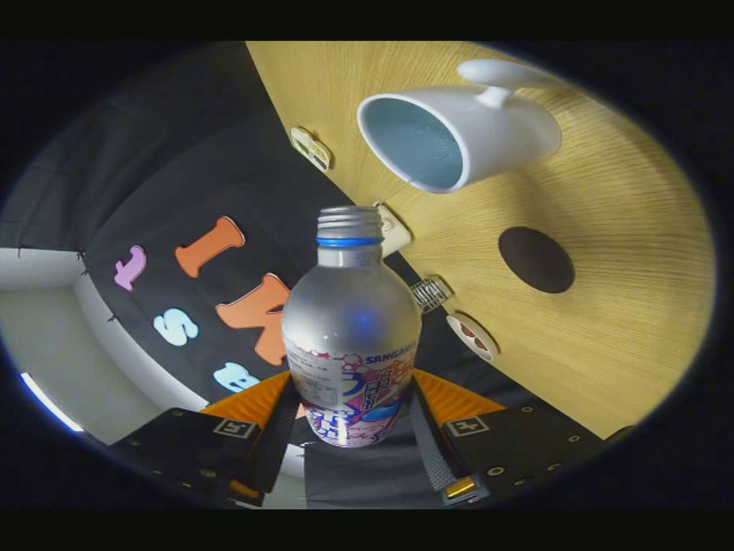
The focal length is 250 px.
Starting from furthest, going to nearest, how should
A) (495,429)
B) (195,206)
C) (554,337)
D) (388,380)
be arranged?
(195,206), (554,337), (388,380), (495,429)

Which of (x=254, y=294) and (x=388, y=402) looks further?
(x=254, y=294)

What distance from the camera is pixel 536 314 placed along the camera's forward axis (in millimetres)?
254

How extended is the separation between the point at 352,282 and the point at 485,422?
82mm

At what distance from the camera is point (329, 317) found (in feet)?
0.298

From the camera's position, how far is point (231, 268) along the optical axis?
750mm

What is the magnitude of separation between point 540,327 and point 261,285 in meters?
0.774

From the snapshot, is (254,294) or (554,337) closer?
(554,337)

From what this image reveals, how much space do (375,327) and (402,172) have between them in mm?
95

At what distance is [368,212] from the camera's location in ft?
0.324

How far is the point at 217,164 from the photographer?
0.663 m

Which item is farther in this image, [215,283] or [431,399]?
[215,283]

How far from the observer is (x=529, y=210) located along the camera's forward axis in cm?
16.4

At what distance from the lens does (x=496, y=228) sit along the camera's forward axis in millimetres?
222

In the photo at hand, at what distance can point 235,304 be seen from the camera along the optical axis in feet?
2.534

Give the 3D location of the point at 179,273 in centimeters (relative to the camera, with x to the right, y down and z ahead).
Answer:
(-66.9, -1.6, 71.6)

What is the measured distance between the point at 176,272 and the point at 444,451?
969 mm

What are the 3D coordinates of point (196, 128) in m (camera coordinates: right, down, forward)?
(-0.569, -0.605, 0.569)

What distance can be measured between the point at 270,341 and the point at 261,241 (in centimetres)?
40.5

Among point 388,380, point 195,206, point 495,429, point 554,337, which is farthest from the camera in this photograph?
point 195,206

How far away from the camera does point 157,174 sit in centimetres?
60.1

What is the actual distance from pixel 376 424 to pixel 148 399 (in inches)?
78.36

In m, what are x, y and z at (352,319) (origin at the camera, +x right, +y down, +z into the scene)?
(-0.005, 0.018, 0.090)
